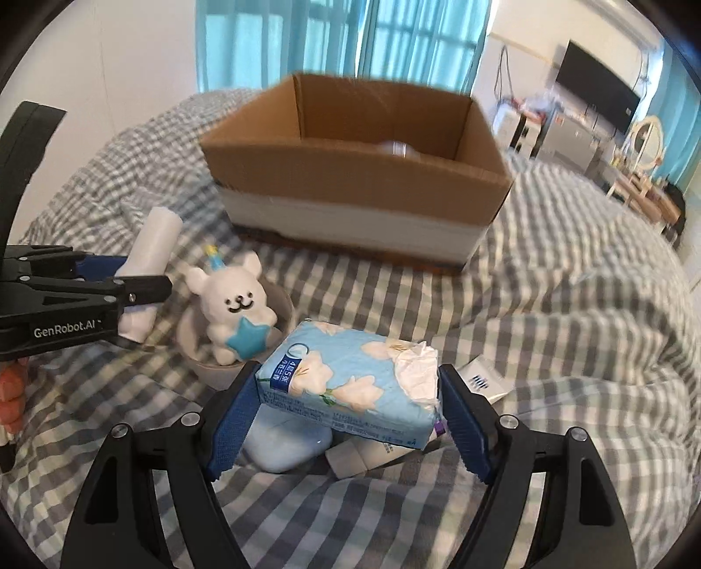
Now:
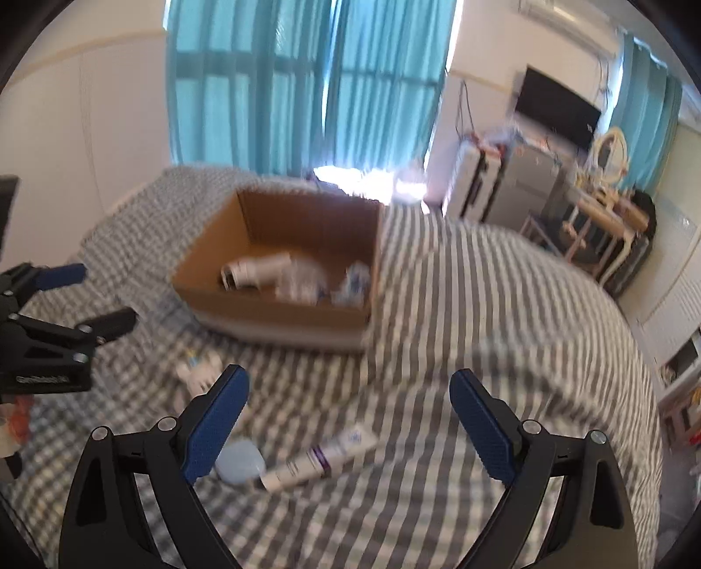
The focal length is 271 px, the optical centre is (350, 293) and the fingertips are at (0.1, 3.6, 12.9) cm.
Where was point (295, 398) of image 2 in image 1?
[373, 328]
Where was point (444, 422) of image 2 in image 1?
[579, 359]
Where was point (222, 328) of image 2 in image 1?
[263, 224]
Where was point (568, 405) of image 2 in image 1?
[677, 351]
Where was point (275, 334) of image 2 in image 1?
[344, 232]
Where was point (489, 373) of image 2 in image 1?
[612, 303]
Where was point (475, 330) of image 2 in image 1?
[582, 259]
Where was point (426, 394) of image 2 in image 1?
[560, 320]
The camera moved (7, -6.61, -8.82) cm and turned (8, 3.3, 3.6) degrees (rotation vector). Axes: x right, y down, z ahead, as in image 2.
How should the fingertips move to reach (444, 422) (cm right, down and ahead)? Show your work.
Match in image 1: (579, 359)
Lens distortion: too large to triangulate
Depth by eye: about 22.6 cm
Right of the camera: about 9.0 cm
Down from the camera: about 12.3 cm
From the fingertips = (right, down, depth) - fingertips = (9.0, 12.3, 22.6) - (0.1, 3.6, 12.9) = (8.9, 8.7, 9.7) cm
Would the fingertips close on that exact spot? no
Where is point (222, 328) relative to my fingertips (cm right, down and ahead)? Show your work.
Match in image 1: (263, 224)
Lens distortion: too large to triangulate
Depth by eye: about 29.9 cm
Right of the camera: about -15.4 cm
Down from the camera: about 4.2 cm
From the fingertips = (right, down, depth) - fingertips = (-15.4, 4.2, 29.9) - (0.1, 3.6, 12.9) = (-15.5, 0.6, 17.0) cm
Would the fingertips close on that exact spot? no
